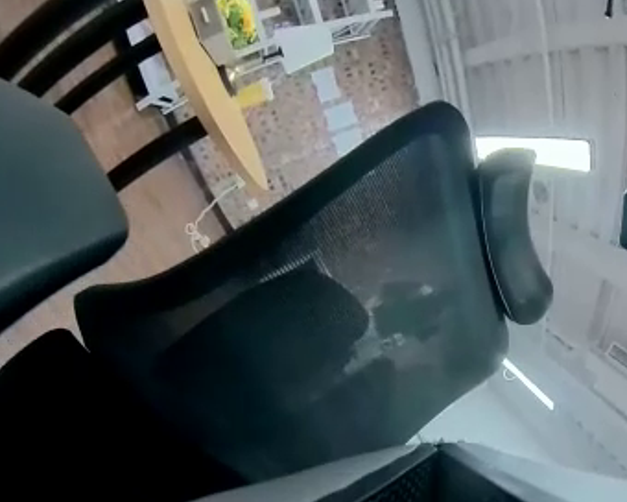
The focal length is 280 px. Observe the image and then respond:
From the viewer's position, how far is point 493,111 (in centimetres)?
212.9

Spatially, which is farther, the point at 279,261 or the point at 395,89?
the point at 395,89

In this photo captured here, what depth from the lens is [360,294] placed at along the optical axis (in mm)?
350

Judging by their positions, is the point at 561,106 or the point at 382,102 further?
the point at 382,102

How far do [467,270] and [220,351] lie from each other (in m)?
0.38

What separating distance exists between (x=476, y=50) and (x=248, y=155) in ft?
8.01

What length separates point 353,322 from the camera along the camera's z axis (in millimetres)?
350

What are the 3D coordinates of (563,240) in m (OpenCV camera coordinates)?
(2.046, -0.177, 1.728)

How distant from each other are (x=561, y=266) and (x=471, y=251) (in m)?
2.49

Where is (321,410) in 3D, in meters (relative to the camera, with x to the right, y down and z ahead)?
(-0.001, 0.212, 0.348)

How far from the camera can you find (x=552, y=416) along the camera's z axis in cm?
223.8

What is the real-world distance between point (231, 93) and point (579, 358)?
10.377 ft

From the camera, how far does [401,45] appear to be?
242.8 cm

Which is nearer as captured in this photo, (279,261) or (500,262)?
(279,261)

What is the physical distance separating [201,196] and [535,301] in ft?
8.20

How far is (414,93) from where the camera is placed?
2.55 meters

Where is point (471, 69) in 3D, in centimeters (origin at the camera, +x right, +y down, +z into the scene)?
(130.5, -181.1, 219.1)

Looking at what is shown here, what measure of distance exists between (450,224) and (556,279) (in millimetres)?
2652

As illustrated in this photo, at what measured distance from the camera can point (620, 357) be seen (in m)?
1.19

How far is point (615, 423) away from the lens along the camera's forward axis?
48.03 inches

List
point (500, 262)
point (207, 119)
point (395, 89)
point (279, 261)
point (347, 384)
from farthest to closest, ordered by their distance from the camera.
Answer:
point (395, 89)
point (207, 119)
point (500, 262)
point (347, 384)
point (279, 261)

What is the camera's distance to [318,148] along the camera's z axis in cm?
262.8

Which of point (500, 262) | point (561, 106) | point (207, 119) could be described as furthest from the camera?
point (561, 106)
